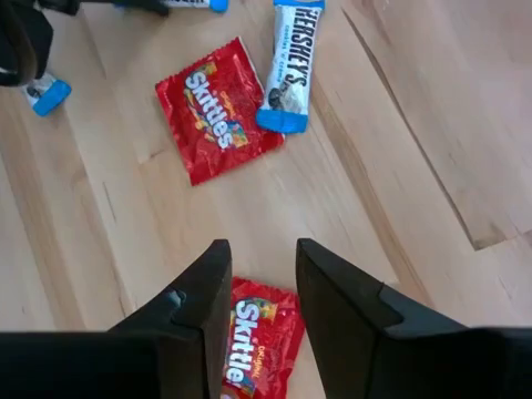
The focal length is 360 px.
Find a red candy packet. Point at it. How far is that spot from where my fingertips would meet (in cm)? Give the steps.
Where the fingertips would meet: pixel (271, 259), depth ≈ 10.9 cm
Red candy packet: pixel (211, 95), depth ≈ 24.8 cm
Forward = object depth - fingertip depth = 24.8 - 10.9 = 13.9 cm
Right of the fingertips ≈ -2.8 cm
Down from the fingertips ≈ -8.9 cm
Straight-line distance = sqrt(forward^2 + right^2 + down^2) = sqrt(13.9^2 + (-2.8)^2 + (-8.9)^2) = 16.7 cm
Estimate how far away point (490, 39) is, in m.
0.204
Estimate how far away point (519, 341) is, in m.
0.035
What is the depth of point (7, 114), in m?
0.316
